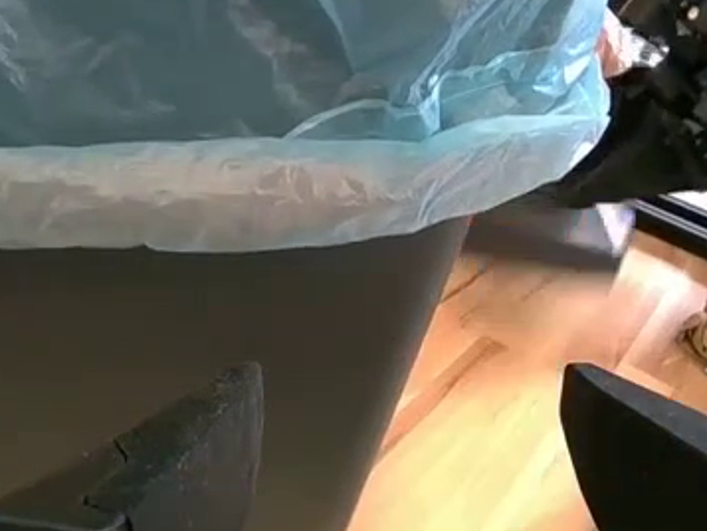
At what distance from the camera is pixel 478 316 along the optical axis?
0.477m

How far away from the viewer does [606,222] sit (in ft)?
1.746

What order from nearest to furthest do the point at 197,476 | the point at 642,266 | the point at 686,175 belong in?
the point at 197,476, the point at 686,175, the point at 642,266

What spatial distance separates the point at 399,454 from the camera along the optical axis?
0.353 meters

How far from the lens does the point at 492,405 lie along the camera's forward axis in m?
0.401

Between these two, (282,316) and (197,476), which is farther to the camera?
(282,316)

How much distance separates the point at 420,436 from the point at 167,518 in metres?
0.316

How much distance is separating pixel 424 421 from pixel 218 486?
30.9 centimetres

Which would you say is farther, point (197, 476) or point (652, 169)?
point (652, 169)

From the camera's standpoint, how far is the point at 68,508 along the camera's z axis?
2.32 inches

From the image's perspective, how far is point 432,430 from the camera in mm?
373

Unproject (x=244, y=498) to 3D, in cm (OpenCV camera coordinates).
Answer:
(-1.7, 3.5, 9.5)

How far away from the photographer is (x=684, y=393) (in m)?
0.444

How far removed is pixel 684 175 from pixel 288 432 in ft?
1.079

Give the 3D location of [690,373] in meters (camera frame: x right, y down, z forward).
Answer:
(0.244, 0.079, 0.466)

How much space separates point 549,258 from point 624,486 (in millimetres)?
485

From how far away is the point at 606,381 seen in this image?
9.4 centimetres

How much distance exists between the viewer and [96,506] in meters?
0.059

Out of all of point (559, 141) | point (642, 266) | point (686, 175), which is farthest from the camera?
point (642, 266)

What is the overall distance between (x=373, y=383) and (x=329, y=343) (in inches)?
0.97

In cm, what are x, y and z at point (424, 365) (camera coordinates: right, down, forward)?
(4.7, 6.6, 42.2)

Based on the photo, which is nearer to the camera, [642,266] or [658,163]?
[658,163]

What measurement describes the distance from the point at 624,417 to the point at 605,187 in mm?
367
